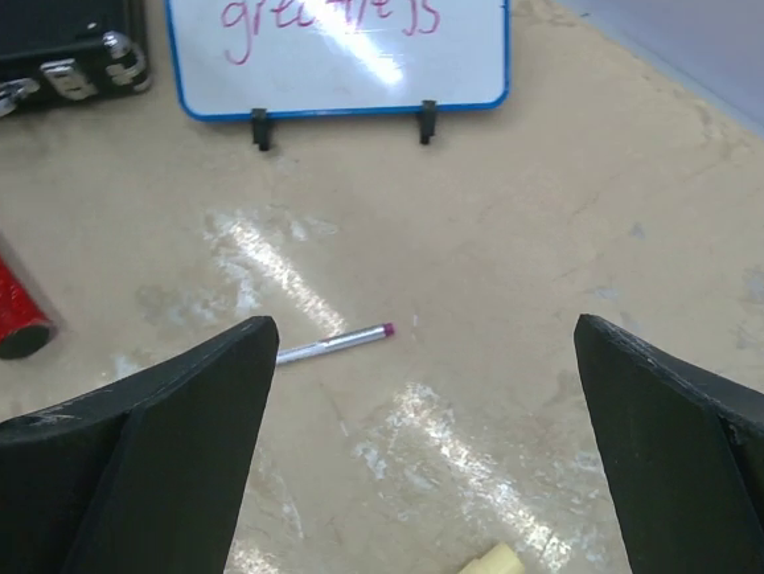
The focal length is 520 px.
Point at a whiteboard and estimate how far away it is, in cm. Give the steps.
Location: (284, 25)
Edge pixels: (169, 29), (509, 29)
Size in the image = 509 − 169 = 340 px
True size ≈ 29.8 cm
Distance = focal length × true size ÷ size in the image = 520 × 29.8 ÷ 340 = 45.6 cm
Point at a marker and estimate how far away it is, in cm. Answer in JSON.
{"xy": [380, 332], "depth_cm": 41.0}
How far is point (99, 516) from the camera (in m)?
0.07
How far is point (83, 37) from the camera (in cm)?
44.3
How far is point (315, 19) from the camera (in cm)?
45.2
